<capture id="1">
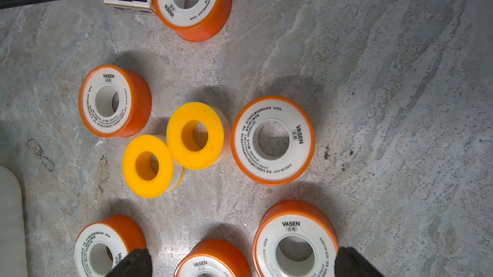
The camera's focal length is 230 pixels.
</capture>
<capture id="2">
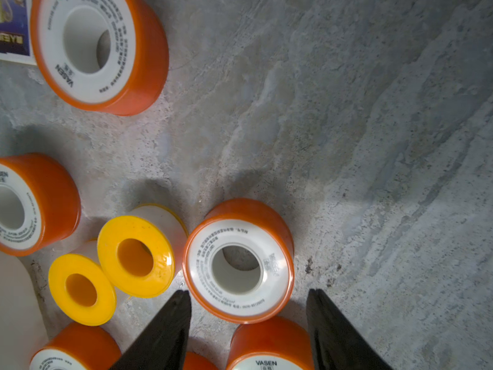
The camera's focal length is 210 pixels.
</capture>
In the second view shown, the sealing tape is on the left.
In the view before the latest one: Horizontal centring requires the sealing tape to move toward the right.
